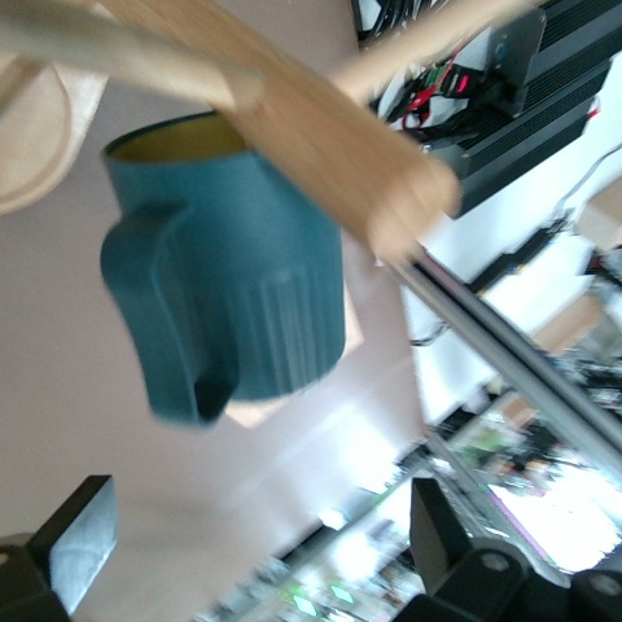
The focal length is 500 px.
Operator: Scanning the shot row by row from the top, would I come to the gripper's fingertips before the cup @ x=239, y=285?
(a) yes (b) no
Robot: (b) no
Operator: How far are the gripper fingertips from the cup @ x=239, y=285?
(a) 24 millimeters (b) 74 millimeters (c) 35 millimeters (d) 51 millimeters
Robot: (b) 74 millimeters
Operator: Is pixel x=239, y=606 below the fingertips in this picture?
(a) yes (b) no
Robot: (a) yes
